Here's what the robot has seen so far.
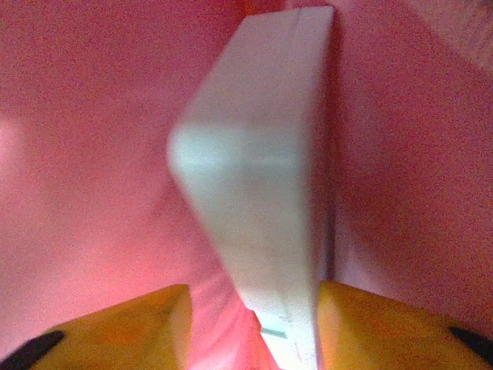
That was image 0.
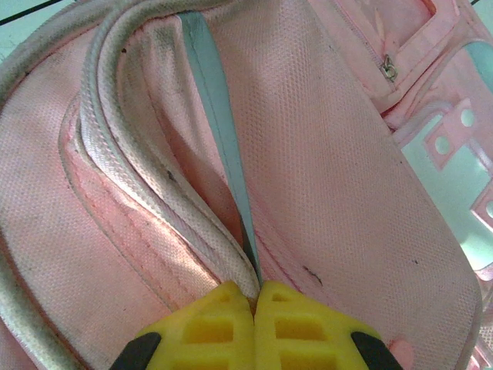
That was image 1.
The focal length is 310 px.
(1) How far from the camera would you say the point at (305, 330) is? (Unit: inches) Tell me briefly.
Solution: About 2.8 inches from the camera.
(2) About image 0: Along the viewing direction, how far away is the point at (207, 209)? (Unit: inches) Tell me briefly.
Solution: I'd say 3.0 inches.
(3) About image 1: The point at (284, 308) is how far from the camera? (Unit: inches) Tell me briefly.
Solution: It's roughly 2.9 inches from the lens.
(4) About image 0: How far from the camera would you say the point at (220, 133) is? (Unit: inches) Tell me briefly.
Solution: Approximately 2.6 inches.
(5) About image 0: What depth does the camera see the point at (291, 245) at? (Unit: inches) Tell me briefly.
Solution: The point at (291, 245) sits about 3.2 inches away.
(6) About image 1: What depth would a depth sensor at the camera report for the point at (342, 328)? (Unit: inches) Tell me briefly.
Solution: 2.5 inches from the camera.
